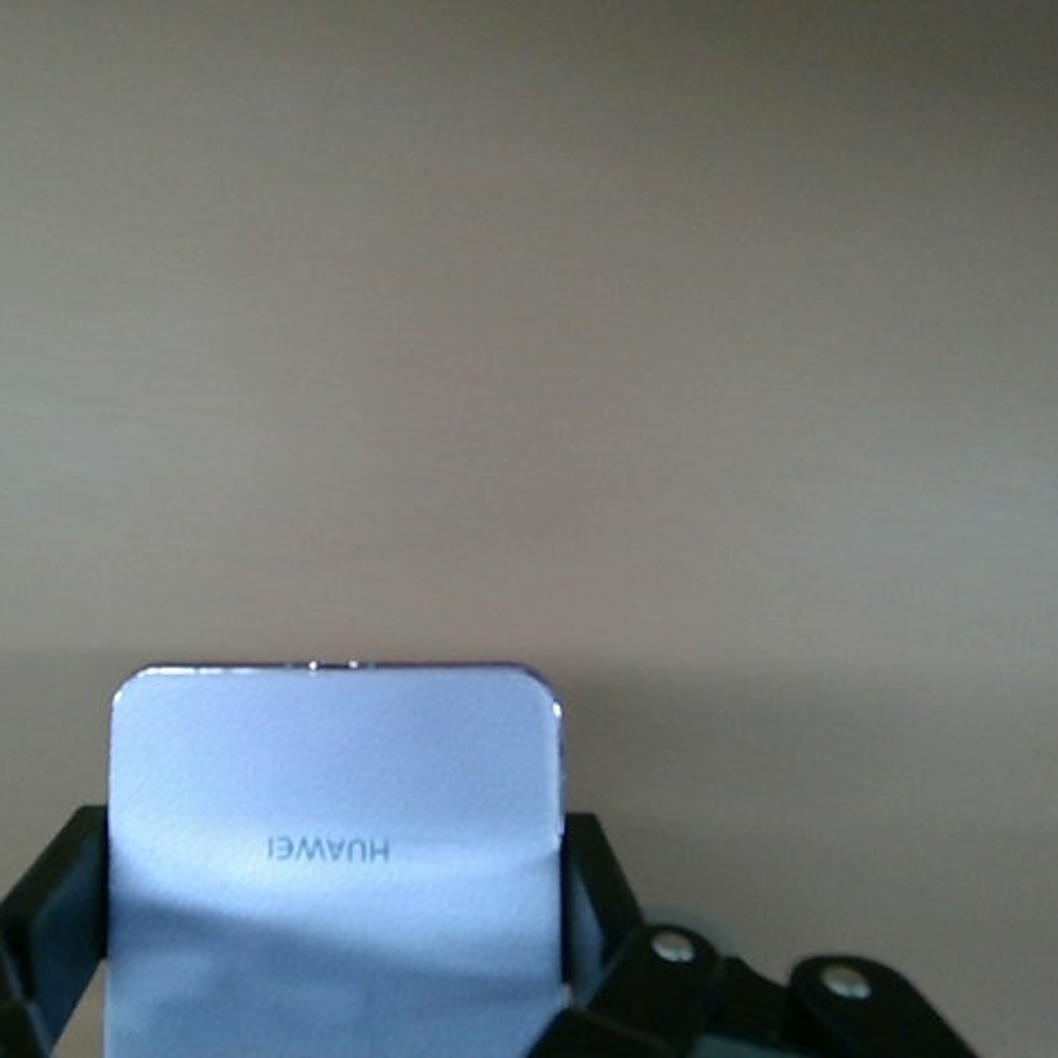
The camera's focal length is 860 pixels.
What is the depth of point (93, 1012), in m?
0.224
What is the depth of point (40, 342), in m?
0.232
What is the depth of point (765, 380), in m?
0.243
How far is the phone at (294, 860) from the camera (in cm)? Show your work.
Physical span ≈ 7.3 cm
Endpoints: (111, 860), (558, 860)
Span in the image = 558 − 111 = 447 px
Depth = focal length × physical span ÷ span in the image = 860 × 7.3 ÷ 447 = 14.0 cm
